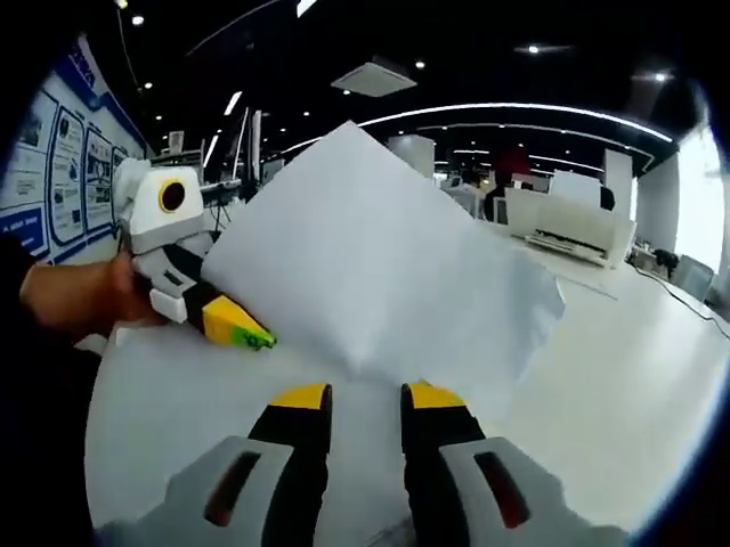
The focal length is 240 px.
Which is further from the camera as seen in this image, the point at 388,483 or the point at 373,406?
the point at 373,406

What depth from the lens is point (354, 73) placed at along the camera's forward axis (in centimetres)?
226.6

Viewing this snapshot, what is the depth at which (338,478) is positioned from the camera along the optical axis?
72mm

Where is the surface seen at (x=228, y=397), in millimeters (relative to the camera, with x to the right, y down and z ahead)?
(-76, 67, 107)

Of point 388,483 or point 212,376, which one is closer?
point 388,483

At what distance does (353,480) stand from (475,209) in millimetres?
2528

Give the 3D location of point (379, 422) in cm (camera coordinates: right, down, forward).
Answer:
(0.7, 7.1, 10.2)

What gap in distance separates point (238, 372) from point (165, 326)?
108 millimetres

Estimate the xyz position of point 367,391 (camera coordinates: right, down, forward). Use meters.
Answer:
(0.001, 0.063, 0.122)

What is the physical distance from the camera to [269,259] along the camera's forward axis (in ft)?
0.450

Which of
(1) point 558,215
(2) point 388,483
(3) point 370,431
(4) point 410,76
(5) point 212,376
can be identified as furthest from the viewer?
(4) point 410,76

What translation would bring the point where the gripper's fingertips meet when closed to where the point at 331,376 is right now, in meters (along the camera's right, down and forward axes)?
(-0.031, 0.003, 0.005)

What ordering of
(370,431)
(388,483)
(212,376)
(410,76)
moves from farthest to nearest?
(410,76) > (212,376) > (370,431) > (388,483)

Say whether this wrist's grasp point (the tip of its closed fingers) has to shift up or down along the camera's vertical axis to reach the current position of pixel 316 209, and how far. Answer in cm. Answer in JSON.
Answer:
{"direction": "up", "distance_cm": 9.6}

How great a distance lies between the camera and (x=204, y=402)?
99 mm

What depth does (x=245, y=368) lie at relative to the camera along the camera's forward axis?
13.1 cm

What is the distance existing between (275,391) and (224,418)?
0.035 m

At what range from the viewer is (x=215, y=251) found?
0.454 feet

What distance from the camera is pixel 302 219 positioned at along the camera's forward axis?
13.6cm

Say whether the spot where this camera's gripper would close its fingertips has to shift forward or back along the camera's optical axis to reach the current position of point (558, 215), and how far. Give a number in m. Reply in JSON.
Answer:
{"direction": "forward", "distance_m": 0.369}

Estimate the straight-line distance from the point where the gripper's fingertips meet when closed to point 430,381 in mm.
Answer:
27

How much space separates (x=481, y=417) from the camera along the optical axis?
99 mm

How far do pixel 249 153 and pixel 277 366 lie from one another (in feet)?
2.765

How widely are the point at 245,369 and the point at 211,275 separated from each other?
0.068 m

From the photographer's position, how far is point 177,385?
10.4 centimetres

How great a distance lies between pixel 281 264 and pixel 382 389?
93mm

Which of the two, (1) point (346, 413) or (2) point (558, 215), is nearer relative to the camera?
(1) point (346, 413)
